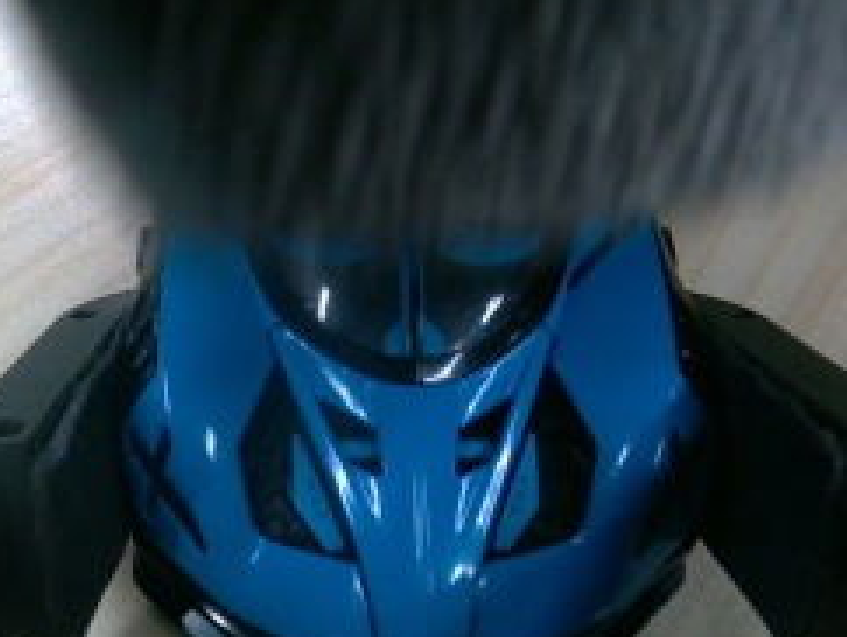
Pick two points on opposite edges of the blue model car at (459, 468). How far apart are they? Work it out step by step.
Actual span ≈ 5.7 cm
Edge pixels: (131, 476), (705, 463)
Span in pixels = √((705 − 131)² + (476 − 463)²) = 574 px
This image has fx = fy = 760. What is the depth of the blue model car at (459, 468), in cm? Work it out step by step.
Depth = focal length × actual span ÷ span in pixels = 760 × 5.7 ÷ 574 = 7.5 cm
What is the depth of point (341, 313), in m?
0.074
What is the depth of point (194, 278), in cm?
7.8
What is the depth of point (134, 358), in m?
0.078
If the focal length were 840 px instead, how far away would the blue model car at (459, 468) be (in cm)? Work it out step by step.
Depth = focal length × actual span ÷ span in pixels = 840 × 5.7 ÷ 574 = 8.3 cm
